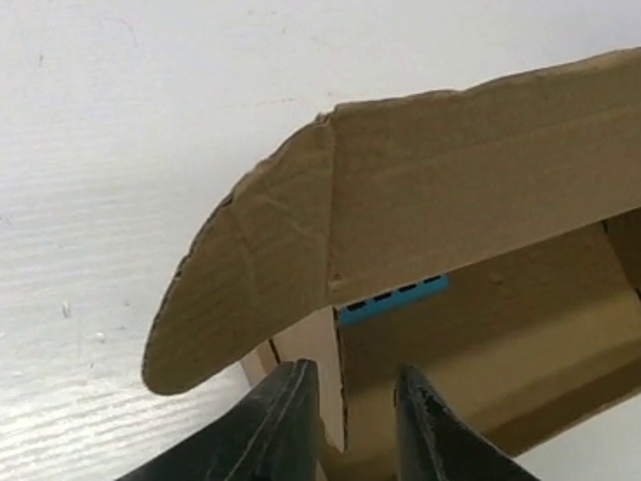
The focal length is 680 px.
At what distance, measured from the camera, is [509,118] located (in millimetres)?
123

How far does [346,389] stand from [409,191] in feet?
0.49

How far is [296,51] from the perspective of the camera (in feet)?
1.00

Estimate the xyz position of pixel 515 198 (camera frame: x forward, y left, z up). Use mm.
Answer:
(137, -39, 9)

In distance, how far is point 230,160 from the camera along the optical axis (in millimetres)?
281

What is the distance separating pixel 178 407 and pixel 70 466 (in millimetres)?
40

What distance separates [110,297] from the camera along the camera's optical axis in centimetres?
25.4

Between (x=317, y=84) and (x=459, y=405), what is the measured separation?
148 mm

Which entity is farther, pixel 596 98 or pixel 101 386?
pixel 101 386

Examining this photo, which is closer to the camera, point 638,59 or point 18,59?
point 638,59

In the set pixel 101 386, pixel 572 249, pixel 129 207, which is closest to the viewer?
pixel 101 386

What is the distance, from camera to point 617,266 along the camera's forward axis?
0.30 m

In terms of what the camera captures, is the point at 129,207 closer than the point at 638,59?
No

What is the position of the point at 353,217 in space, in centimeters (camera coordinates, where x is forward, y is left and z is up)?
(12.2, -0.6, 0.4)

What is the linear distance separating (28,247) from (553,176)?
19.3cm

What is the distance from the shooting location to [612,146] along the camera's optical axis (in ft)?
0.45

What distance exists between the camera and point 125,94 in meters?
0.28

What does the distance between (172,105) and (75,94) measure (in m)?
0.04

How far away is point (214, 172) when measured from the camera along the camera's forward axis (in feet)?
0.91

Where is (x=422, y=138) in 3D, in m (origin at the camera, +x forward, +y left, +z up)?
(0.117, -0.017, 0.017)

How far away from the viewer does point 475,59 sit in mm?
322

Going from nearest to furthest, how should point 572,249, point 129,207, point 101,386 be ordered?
point 101,386, point 129,207, point 572,249

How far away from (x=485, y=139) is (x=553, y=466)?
0.19 m
